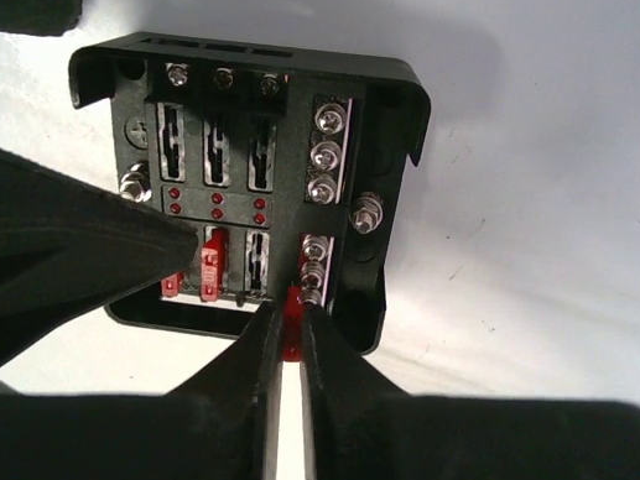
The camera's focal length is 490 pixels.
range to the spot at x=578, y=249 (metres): 0.172
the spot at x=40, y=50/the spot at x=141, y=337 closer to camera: spot at x=40, y=50
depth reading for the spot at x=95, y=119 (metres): 0.159
